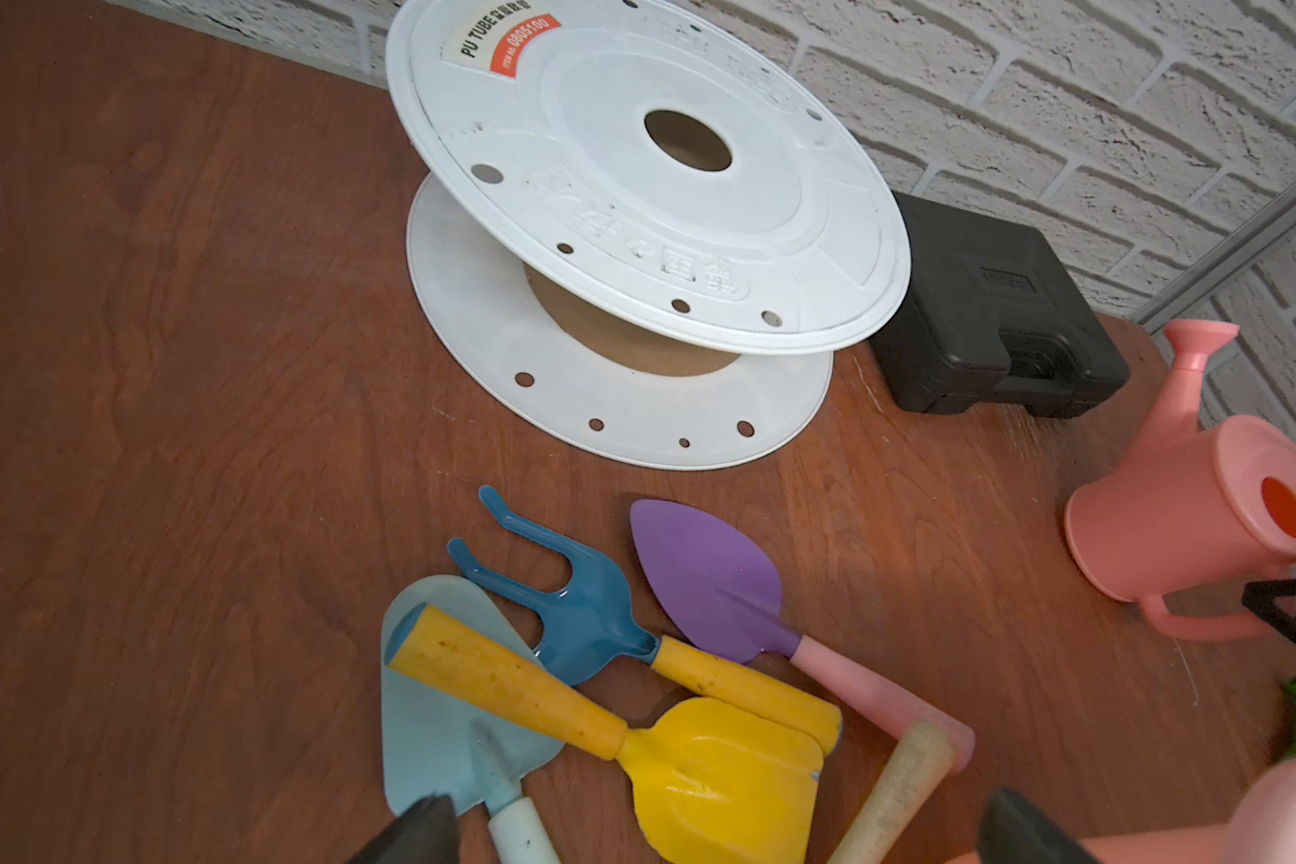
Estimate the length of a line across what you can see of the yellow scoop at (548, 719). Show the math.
Real size ≈ 18.9 cm
Edges: (387, 653), (809, 827)
Size in the image = sqrt((809 - 387)^2 + (827 - 653)^2) = 456 px
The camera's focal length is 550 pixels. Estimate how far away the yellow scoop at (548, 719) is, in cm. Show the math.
Distance = focal length * real size / size in the image = 550 * 18.9 / 456 = 22.8 cm
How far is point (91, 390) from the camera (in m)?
0.238
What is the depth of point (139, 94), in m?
0.309
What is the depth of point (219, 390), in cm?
25.7
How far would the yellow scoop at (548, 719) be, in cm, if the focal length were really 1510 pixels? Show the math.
Distance = focal length * real size / size in the image = 1510 * 18.9 / 456 = 62.6 cm
